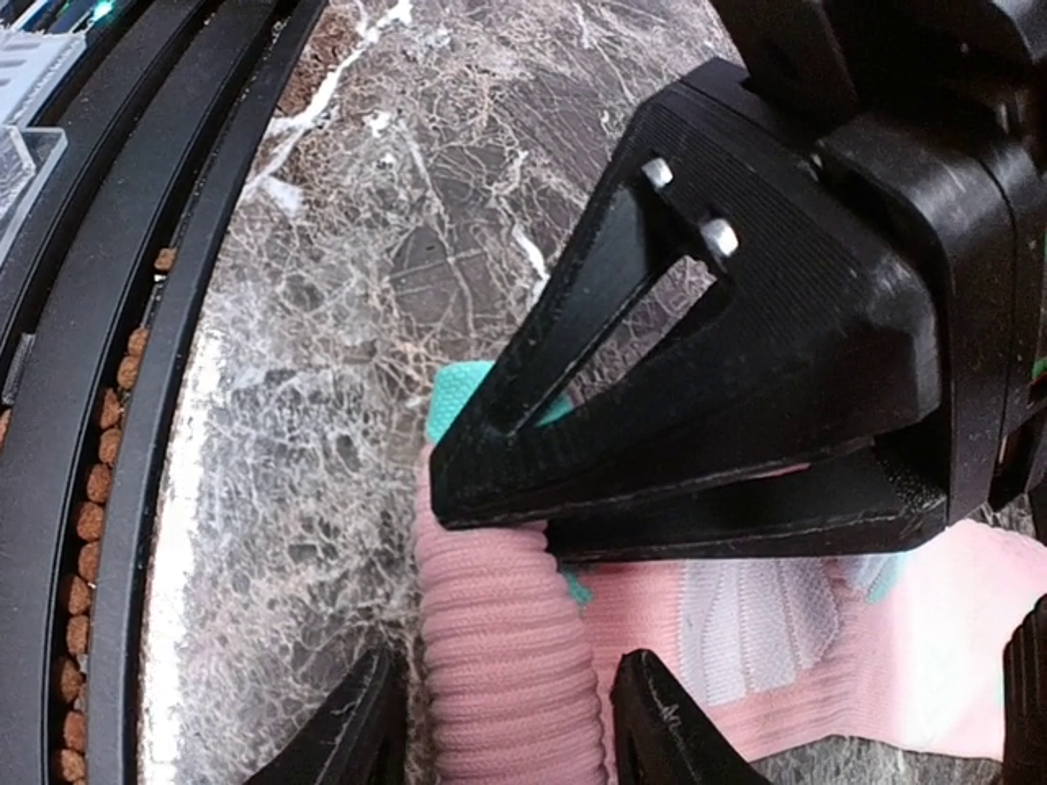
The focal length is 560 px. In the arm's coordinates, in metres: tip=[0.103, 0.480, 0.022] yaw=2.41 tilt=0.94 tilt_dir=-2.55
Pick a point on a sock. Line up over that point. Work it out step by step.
Sock: at (797, 653)
Spot straight below the gripper: (510, 677)
Gap right in the image ≈ 0.073 m
Gap up in the image ≈ -0.002 m
Image right, in the arm's axes = (cos(yaw), sin(yaw)) = (cos(2.41), sin(2.41)) = (-0.744, 0.668)
Image up, in the arm's axes = (-sin(yaw), cos(yaw)) = (-0.668, -0.744)
Move = gap right × image right + gap up × image up = 0.073 × (-0.744, 0.668) + (-0.002) × (-0.668, -0.744) = (-0.053, 0.050) m
New position = tip + move = (0.103, 0.480) + (-0.053, 0.050) = (0.050, 0.530) m
Length of the move = √((-0.053)² + 0.050²) = 0.073 m
Lined up to begin with (within 0.02 m)? 0.073 ≥ 0.02, so no
